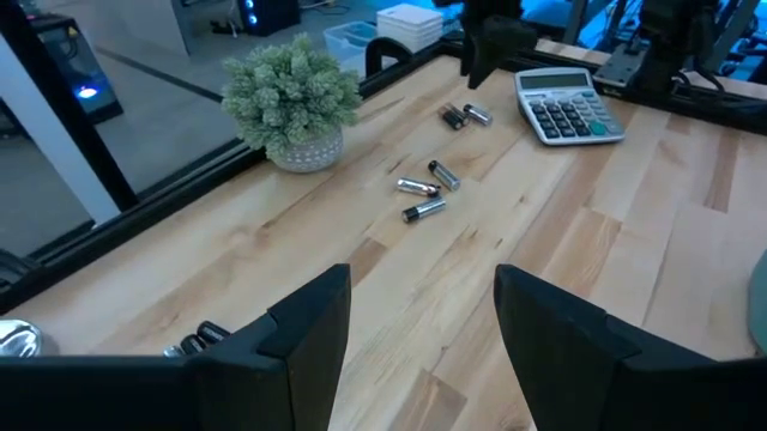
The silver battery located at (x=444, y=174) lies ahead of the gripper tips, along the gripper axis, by 360 millimeters.
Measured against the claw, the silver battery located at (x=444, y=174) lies right.
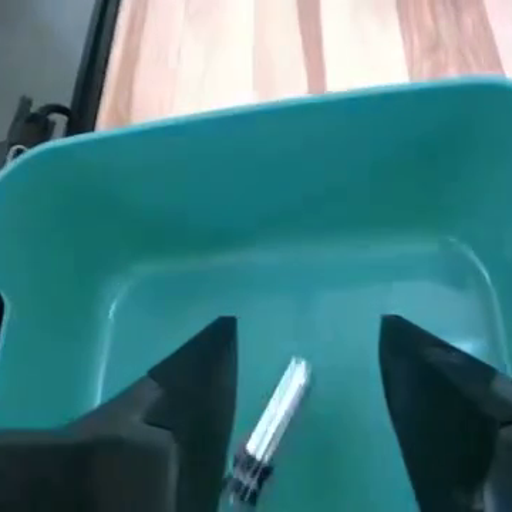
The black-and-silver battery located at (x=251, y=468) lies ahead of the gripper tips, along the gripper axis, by 37 millimeters.
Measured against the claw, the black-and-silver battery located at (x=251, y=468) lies left.
